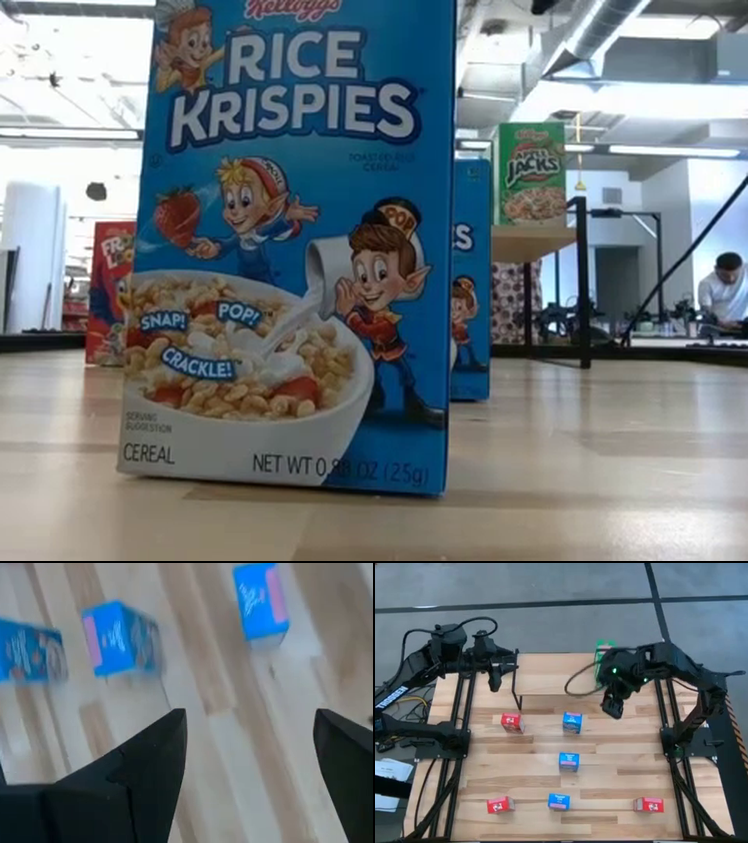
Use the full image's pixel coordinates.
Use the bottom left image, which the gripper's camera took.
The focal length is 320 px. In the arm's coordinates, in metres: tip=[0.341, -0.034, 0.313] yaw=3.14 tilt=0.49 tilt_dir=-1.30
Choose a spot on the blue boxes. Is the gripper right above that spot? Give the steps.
Blue boxes: at (258, 600)
Going straight down, the gripper lands at: (265, 710)
Error right in the picture ≈ -0.003 m
Error up in the picture ≈ 0.108 m
Picture right, in the arm's axes = (cos(yaw), sin(yaw)) = (cos(3.14), sin(3.14)) = (-1.000, 0.002)
Picture up, in the arm's axes = (-sin(yaw), cos(yaw)) = (-0.002, -1.000)
Move = error right * picture right + error up * picture up = -0.003 * (-1.000, 0.002) + 0.108 * (-0.002, -1.000) = (0.003, -0.108) m
Target = tip + move = (0.341, -0.034) + (0.003, -0.108) = (0.344, -0.142) m
Length of the move = sqrt(0.003^2 + (-0.108)^2) = 0.108 m
Lined up (within 0.02 m)? 0.108 >= 0.02, so no
